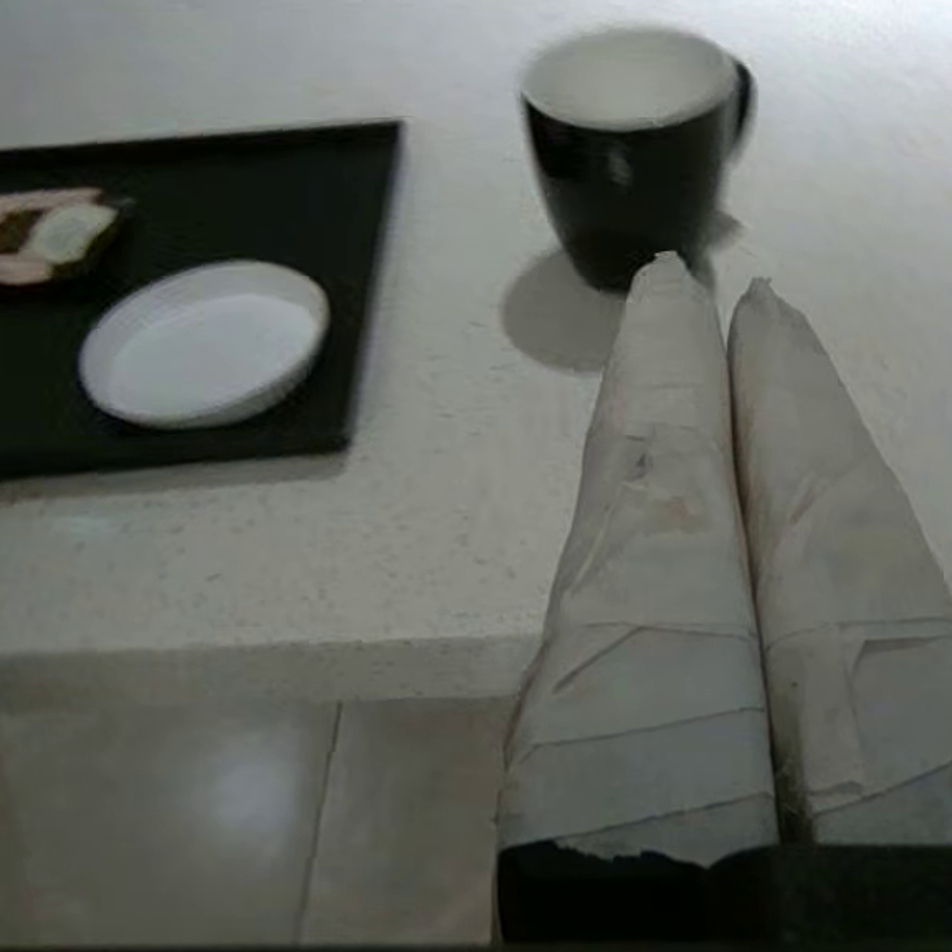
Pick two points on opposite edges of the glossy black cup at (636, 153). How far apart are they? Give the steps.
Physical span ≈ 9.0 cm
Opposite edges: (540, 177), (746, 127)
Span in pixels = sqrt((746 - 540)^2 + (177 - 127)^2) = 212 px
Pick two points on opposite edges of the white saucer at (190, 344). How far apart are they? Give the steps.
Physical span ≈ 10.4 cm
Opposite edges: (83, 344), (319, 344)
Span in pixels = 319 - 83 = 236 px
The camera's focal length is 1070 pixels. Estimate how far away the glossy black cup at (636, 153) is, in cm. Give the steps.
Depth = focal length * physical span / span in pixels = 1070 * 9.0 / 212 = 45.4 cm
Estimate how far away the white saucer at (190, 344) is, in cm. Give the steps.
Depth = focal length * physical span / span in pixels = 1070 * 10.4 / 236 = 47.2 cm
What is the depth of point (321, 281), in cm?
50.8
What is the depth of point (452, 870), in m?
1.090
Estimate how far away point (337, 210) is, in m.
0.549
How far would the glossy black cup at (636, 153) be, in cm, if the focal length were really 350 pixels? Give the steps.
Depth = focal length * physical span / span in pixels = 350 * 9.0 / 212 = 14.9 cm
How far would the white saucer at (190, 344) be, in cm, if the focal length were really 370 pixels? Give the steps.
Depth = focal length * physical span / span in pixels = 370 * 10.4 / 236 = 16.3 cm
